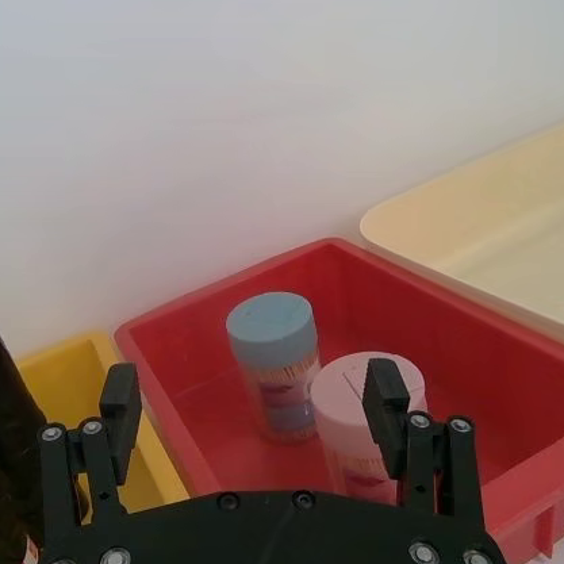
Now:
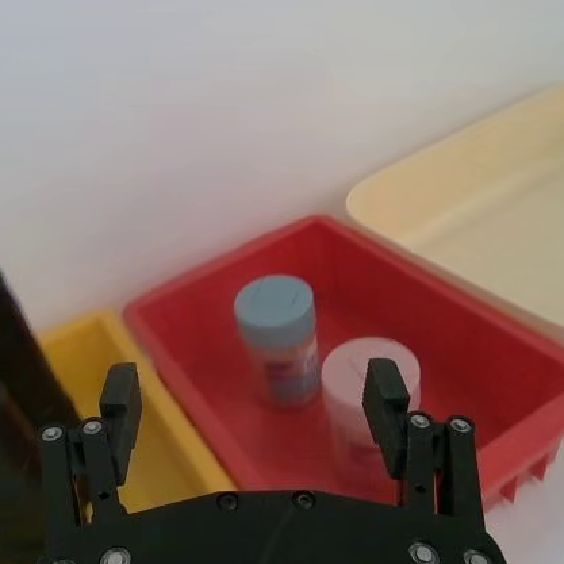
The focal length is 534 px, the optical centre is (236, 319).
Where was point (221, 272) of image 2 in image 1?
[222, 294]
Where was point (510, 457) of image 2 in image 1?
[538, 487]
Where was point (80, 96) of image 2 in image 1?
[74, 106]
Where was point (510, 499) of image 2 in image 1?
[548, 555]
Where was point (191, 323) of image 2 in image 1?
[188, 348]
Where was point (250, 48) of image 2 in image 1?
[254, 63]
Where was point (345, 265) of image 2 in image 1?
[358, 289]
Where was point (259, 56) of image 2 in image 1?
[263, 72]
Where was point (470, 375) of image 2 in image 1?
[496, 404]
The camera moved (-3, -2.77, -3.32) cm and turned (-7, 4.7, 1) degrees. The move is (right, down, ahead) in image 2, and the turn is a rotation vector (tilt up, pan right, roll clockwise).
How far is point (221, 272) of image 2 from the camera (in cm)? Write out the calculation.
Same point in image 1: (222, 294)
Lens distortion: small
Without the rotation = (222, 294) rotated by (7, -4.7, -1) degrees = (176, 228)
Shift in x = 176 - 221 = -45 px
Pixels from centre = 176 - 236 = -60 px
Depth = (focal length * move right - pixels from centre * move ahead) / shift = (534 * (-3) - (-60) * (-3.32)) / (-45) = (-1602 - 199.2) / (-45) = -1801.2 / (-45) = 40.0 cm
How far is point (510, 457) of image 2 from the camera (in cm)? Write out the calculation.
Same point in image 1: (538, 487)
Lens distortion: small
Without the rotation = (538, 487) rotated by (7, -4.7, -1) degrees = (477, 408)
Shift in y = 408 - 457 = -49 px
Pixels from centre = 408 - 319 = 89 px
Depth = (focal length * move down - pixels from centre * move ahead) / shift = (534 * (-2.77) - 89 * (-3.32)) / (-49) = (-1479.18 - (-295.48)) / (-49) = -1183.7 / (-49) = 24.2 cm
